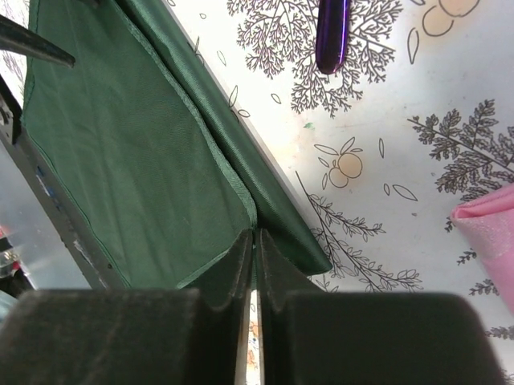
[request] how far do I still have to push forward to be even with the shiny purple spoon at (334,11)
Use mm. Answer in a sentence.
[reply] Along where the gripper points, the separation between its tips and the shiny purple spoon at (334,11) is 30 mm.
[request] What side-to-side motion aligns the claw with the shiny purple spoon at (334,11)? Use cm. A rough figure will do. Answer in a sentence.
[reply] Laterally, the shiny purple spoon at (334,11) lies away from the gripper tips by 3 cm to the right.
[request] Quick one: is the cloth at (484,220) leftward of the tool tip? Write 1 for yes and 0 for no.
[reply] 0
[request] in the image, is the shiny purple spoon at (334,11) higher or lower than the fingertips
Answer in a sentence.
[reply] In the image, the shiny purple spoon at (334,11) appears higher than the fingertips.
